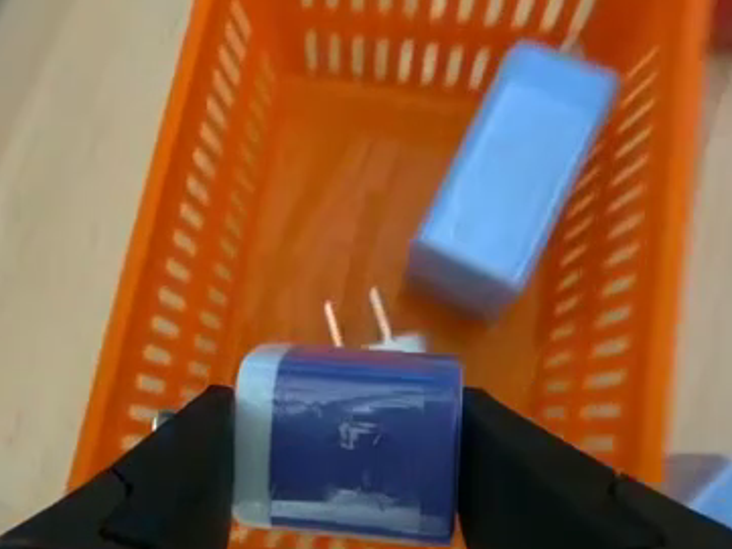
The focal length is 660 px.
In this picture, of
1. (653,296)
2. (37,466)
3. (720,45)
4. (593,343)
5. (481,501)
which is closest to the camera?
(481,501)

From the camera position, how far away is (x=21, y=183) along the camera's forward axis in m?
0.205

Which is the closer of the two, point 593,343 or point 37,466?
point 593,343

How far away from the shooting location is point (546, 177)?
154 mm

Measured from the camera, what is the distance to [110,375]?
0.134 metres

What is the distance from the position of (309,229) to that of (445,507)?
4.63 inches

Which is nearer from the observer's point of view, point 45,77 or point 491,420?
point 491,420

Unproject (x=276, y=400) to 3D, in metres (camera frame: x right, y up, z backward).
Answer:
(-0.014, -0.019, -0.098)

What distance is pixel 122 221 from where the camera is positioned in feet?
0.662

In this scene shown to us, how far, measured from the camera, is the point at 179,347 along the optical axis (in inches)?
6.31

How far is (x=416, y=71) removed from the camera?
0.645ft

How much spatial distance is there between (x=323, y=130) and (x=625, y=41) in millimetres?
84

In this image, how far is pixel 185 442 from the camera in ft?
0.259

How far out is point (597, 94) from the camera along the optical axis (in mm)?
159

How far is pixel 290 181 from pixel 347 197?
1.8cm

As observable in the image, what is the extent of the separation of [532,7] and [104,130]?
0.134 metres

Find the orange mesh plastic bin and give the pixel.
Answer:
(234, 339)

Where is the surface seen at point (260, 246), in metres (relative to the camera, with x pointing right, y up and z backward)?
(-0.032, 0.009, -0.197)
